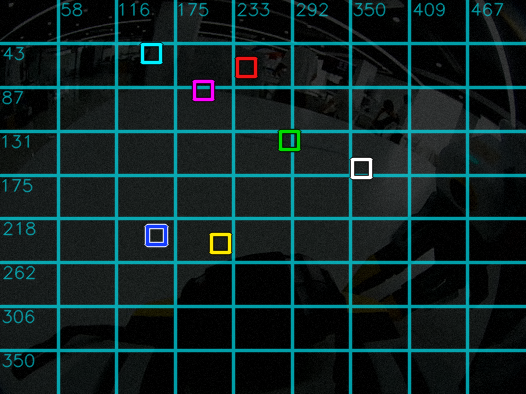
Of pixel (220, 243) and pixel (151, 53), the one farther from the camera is pixel (151, 53).
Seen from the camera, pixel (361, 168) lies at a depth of 49cm.
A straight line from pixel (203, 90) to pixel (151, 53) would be 435cm long.
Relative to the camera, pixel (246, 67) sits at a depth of 94cm.
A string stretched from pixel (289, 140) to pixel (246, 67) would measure 73cm.
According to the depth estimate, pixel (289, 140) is 49cm from the camera.
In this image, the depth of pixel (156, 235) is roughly 18cm.
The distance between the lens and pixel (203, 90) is 84cm.
